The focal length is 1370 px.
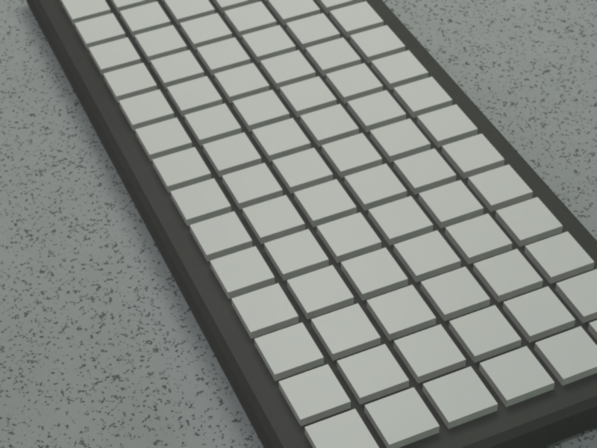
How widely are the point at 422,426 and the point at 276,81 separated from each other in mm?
173

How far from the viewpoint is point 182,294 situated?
0.457 metres

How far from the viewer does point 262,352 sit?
1.357ft

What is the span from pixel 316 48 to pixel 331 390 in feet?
0.569

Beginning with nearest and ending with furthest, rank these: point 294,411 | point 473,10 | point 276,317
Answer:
point 294,411 < point 276,317 < point 473,10

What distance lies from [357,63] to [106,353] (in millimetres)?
158

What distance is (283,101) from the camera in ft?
1.674

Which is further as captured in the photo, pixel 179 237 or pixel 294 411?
pixel 179 237

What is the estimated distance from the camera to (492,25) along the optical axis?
0.566 meters

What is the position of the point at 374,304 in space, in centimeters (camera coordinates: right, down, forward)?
(2.4, 2.5, 42.7)

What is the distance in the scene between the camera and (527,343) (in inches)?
16.39

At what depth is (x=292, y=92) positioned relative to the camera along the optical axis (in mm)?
509

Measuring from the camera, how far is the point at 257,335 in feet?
1.384

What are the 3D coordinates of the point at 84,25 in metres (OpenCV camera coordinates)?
(-0.085, -0.079, 0.547)

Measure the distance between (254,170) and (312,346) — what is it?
0.086m

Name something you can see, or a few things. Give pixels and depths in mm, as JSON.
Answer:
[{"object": "keyboard", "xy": [341, 221], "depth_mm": 456}]

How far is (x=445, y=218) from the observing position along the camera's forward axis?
45.5cm
